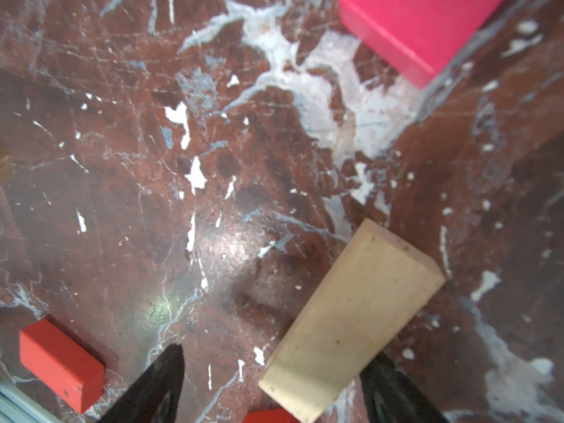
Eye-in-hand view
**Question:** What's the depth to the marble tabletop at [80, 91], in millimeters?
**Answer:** 112 millimeters

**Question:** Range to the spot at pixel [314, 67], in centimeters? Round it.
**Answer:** 8 centimeters

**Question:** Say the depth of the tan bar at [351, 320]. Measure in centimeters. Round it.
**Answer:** 8 centimeters

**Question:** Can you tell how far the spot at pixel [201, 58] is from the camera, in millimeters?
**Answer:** 92 millimeters

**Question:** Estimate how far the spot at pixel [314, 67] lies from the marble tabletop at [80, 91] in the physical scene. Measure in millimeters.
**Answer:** 111 millimeters

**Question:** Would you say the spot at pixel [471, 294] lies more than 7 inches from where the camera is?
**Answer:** No

